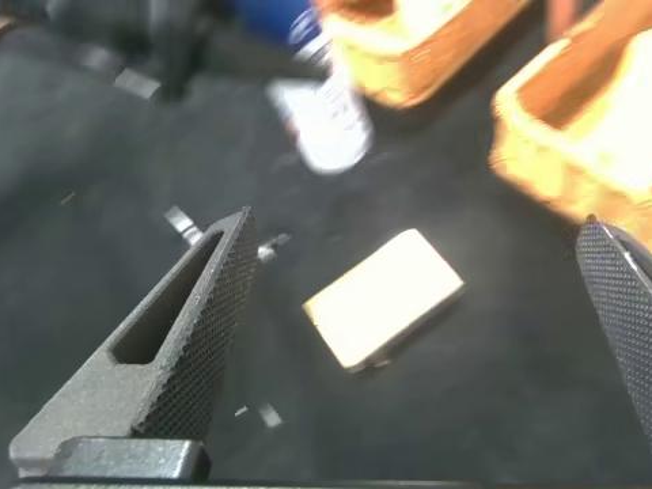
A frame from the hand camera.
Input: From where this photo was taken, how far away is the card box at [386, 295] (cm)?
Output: 32.5 cm.
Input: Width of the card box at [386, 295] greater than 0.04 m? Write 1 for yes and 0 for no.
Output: 1
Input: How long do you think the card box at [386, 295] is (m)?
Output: My estimate is 0.106 m.
